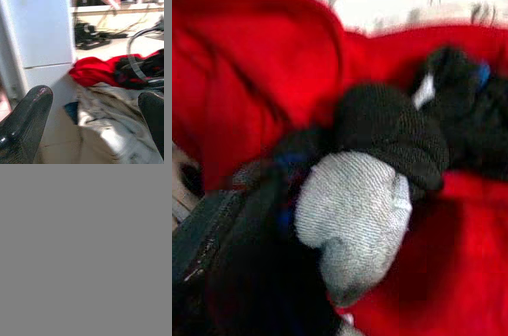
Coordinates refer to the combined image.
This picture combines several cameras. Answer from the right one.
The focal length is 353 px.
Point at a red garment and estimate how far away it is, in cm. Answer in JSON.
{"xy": [208, 70], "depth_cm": 13.5}
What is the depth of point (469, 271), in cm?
11.5
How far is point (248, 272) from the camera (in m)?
0.07
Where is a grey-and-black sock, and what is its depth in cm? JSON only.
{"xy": [363, 199], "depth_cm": 8.4}
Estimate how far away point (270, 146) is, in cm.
11.5
